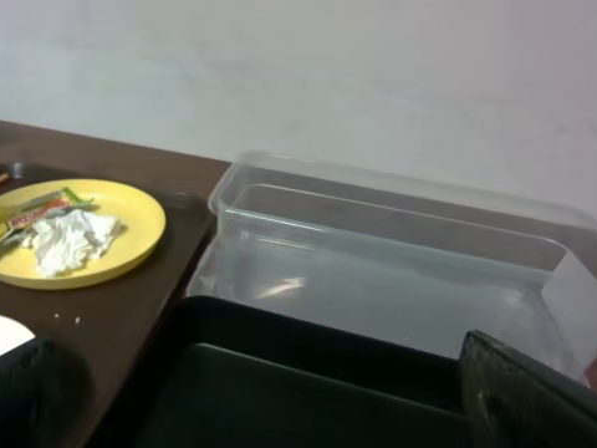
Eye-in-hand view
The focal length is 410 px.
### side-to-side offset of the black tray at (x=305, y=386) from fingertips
Maybe 3.7 cm to the right.

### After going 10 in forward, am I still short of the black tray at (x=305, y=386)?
no

